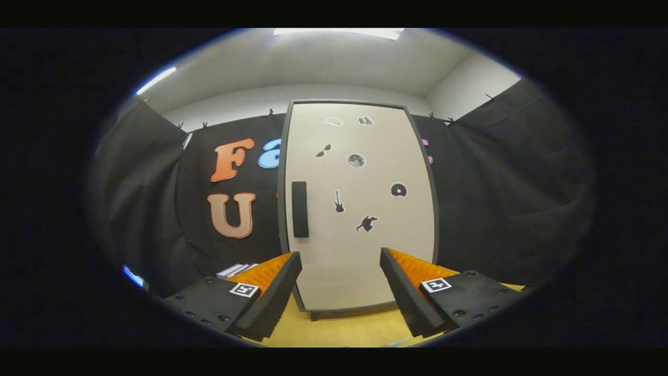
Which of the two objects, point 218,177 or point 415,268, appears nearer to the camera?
point 415,268

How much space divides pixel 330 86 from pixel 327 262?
2.550m

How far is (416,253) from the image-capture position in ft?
1.257

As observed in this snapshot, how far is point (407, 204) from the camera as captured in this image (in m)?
0.403

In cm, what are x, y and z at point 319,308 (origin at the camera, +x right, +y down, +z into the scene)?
(-5.0, 35.0, 36.0)

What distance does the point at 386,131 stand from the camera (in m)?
0.446

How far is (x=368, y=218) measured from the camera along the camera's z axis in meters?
0.387

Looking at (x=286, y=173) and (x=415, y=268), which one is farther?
(x=286, y=173)

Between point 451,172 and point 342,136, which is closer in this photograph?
point 342,136

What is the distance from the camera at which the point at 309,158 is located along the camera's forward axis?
40.1 cm

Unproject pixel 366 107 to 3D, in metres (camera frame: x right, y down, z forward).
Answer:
(0.089, -0.313, 0.467)

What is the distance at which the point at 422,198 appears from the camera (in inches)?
16.16

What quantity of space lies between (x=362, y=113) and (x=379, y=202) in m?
0.308

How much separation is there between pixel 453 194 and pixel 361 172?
886mm

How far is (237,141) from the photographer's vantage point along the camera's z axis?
0.896 meters

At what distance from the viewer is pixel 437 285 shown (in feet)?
0.231

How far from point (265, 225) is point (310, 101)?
0.685 m

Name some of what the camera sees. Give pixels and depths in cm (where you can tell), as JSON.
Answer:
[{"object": "dark cloth wall", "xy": [141, 198]}, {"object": "dark upright handle", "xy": [299, 209], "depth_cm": 35.6}, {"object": "cabinet", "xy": [284, 156], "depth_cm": 39.5}, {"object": "strip light", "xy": [386, 33]}]
